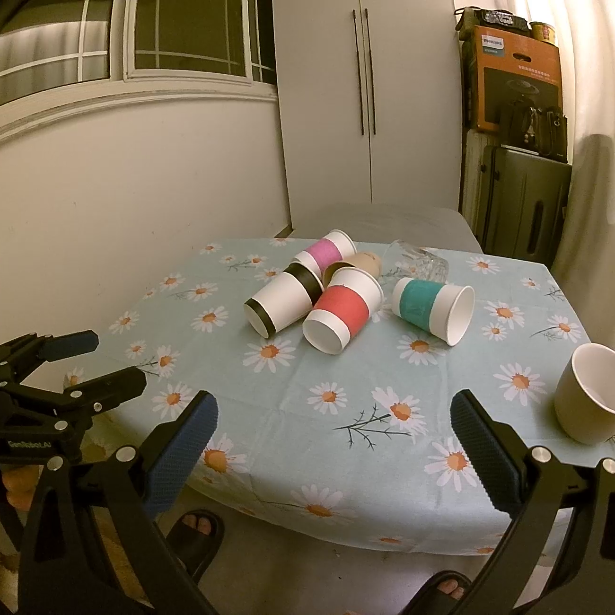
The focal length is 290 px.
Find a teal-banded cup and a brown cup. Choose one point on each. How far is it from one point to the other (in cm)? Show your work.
Teal-banded cup: pixel (439, 308), depth ~ 31.2 cm
Brown cup: pixel (368, 261), depth ~ 41.3 cm
Difference in the image plane ~ 9.8 cm
Depth difference = 41.3 - 31.2 = 10.1 cm
Straight-line distance = sqrt(difference in the image plane**2 + depth difference**2) = sqrt(9.8**2 + 10.1**2) = 14.1 cm
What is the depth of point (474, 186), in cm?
119.4
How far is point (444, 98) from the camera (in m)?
1.106
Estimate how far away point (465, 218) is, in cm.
137.9
